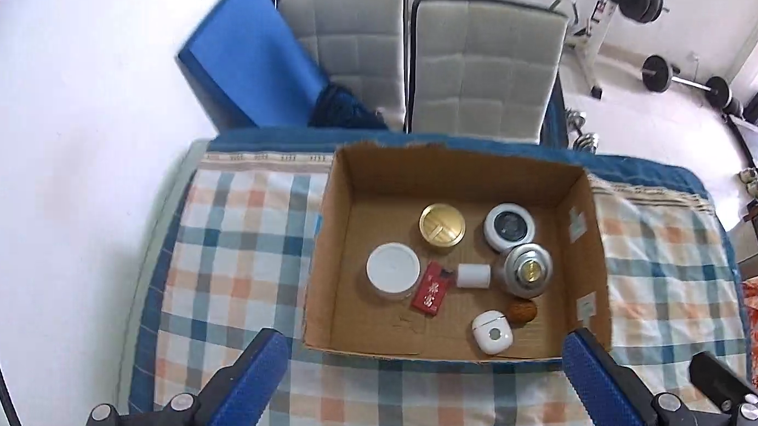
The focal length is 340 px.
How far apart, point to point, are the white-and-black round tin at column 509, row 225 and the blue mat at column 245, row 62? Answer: About 69.1 centimeters
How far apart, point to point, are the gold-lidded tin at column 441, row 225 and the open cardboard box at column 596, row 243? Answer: About 21.0 centimeters
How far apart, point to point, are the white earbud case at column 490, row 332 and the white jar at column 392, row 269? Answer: About 14.9 centimeters
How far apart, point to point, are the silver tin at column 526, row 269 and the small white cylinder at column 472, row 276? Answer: About 7.4 centimeters
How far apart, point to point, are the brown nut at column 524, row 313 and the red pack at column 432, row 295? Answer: About 12.4 centimeters
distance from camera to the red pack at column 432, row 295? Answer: About 44.0 centimeters
